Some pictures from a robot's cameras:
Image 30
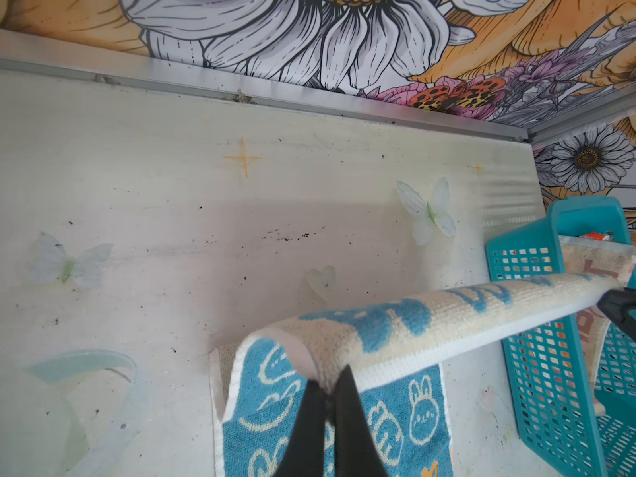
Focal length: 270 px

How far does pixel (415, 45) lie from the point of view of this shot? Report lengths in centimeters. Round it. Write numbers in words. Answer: Twenty-seven centimetres.
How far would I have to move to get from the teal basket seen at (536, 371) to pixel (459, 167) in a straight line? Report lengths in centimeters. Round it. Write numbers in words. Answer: Twenty-eight centimetres.
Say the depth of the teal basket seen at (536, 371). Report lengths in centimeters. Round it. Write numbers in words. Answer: Thirty-five centimetres.
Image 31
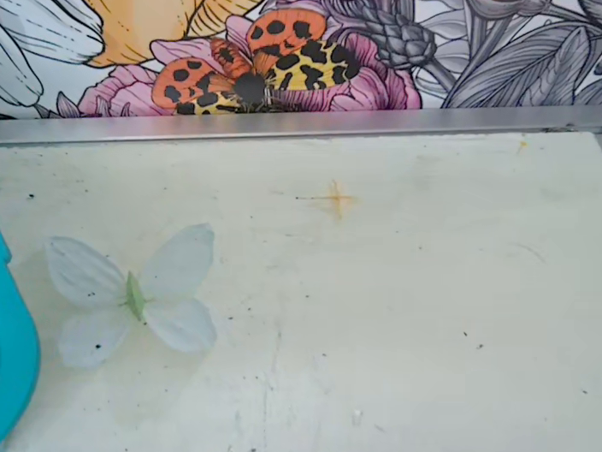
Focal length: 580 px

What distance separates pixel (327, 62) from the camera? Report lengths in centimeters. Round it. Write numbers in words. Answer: Forty-two centimetres.
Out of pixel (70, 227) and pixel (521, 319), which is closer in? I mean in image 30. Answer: Pixel (521, 319).
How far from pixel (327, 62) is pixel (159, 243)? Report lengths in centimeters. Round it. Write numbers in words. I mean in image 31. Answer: Eighteen centimetres.
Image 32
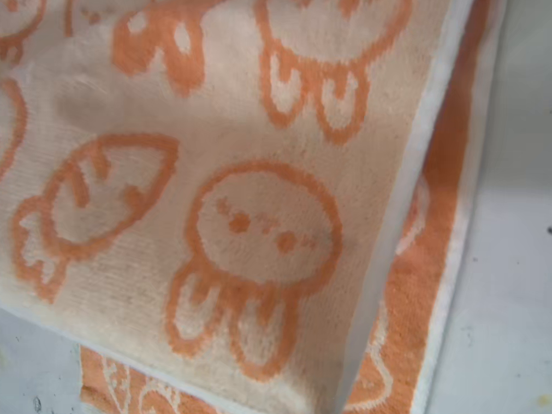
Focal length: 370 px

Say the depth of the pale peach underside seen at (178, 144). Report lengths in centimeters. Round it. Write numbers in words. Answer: Fourteen centimetres.
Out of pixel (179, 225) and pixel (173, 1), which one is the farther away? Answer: Pixel (173, 1).
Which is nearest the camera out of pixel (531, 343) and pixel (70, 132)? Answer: Pixel (531, 343).
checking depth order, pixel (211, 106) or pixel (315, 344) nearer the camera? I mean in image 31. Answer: Pixel (315, 344).
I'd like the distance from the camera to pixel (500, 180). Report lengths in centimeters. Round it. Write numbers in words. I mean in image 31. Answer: Forty-two centimetres.
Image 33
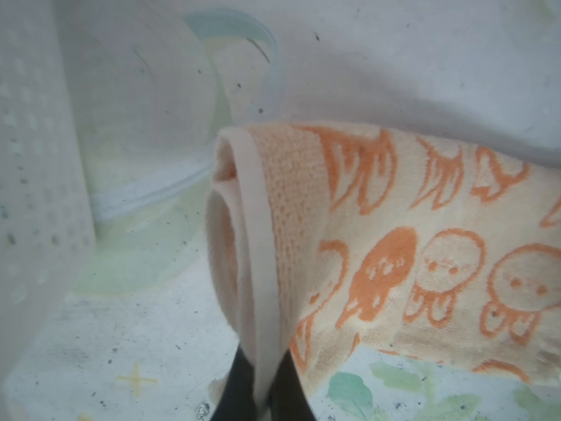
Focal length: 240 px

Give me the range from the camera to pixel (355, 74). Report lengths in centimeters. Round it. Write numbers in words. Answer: Fourteen centimetres.
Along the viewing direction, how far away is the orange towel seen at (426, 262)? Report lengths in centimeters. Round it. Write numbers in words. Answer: Sixteen centimetres.
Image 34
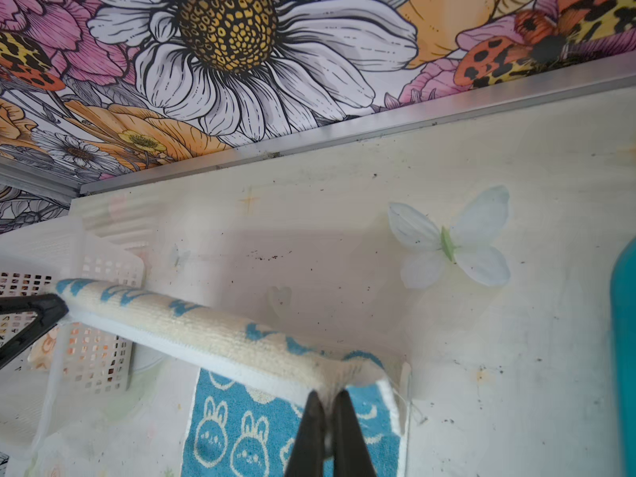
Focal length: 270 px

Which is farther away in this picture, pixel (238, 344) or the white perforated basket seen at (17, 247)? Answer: The white perforated basket seen at (17, 247).
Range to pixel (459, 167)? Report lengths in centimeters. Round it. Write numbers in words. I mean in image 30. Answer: Forty centimetres.
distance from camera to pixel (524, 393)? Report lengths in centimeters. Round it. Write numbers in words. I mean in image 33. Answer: Twenty-one centimetres.
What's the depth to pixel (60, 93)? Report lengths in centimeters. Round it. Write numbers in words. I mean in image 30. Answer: Twenty centimetres.
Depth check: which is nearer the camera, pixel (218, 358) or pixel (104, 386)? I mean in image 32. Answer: Pixel (218, 358).
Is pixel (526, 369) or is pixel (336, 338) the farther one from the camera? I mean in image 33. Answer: Pixel (526, 369).
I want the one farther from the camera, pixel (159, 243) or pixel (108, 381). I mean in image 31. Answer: Pixel (159, 243).
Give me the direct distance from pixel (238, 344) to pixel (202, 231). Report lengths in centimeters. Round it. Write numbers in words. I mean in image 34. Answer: Thirty-one centimetres.
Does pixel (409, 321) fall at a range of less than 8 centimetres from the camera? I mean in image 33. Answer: No.
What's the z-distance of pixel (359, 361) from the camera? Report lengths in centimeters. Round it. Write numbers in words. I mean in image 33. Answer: Nineteen centimetres.
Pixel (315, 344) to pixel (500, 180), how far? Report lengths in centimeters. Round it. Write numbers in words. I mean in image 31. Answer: Eighteen centimetres.
